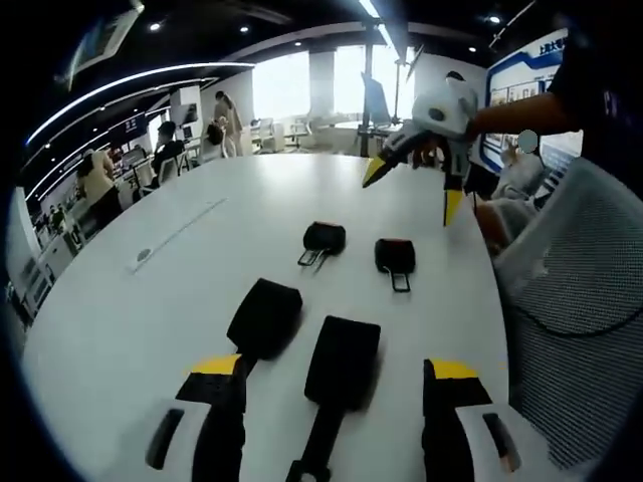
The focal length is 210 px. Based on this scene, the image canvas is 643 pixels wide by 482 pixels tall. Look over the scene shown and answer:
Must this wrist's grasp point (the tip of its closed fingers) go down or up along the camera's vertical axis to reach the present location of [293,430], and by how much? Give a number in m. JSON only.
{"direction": "down", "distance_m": 0.076}

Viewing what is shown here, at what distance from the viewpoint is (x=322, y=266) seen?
10.55 inches

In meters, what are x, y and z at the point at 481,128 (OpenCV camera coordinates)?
(0.242, -0.207, 0.229)

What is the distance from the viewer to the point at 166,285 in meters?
0.238

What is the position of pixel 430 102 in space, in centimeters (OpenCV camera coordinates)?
(12.7, -19.7, 19.6)

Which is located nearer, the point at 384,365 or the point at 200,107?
the point at 384,365

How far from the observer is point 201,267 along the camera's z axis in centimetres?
26.8

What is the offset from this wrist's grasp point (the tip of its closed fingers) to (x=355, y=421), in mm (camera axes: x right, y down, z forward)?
(16, 71, 15)

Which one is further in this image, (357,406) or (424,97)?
(424,97)

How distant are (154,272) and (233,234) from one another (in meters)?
0.157

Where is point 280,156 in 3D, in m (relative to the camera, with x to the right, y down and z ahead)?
(-0.195, -0.395, 0.749)

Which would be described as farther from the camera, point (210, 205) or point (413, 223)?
point (210, 205)

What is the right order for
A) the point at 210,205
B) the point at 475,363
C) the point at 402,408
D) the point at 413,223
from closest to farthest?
the point at 402,408 → the point at 475,363 → the point at 413,223 → the point at 210,205

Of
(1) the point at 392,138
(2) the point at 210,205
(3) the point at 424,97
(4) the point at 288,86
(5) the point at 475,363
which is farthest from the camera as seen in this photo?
(4) the point at 288,86

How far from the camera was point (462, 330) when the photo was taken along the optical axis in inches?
7.34

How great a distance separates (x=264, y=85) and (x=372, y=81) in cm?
433.3

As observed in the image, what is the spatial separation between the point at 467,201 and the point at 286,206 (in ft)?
1.401

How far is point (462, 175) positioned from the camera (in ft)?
0.801

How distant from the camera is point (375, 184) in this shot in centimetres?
48.5

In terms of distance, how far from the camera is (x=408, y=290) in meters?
0.231

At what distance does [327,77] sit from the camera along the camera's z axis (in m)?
3.035

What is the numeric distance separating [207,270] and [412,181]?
0.512m

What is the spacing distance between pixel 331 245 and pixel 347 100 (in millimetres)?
4185

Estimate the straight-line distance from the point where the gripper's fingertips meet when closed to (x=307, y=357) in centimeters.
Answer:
7.2

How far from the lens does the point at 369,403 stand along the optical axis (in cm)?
14.2

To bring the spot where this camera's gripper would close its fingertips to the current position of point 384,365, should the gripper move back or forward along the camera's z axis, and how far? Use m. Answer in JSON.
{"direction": "forward", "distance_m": 0.053}

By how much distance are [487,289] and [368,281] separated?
0.167 m
